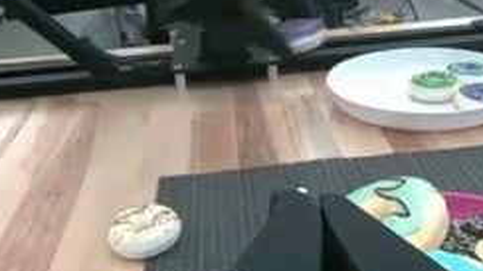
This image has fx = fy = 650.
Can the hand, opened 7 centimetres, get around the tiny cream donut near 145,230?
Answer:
yes
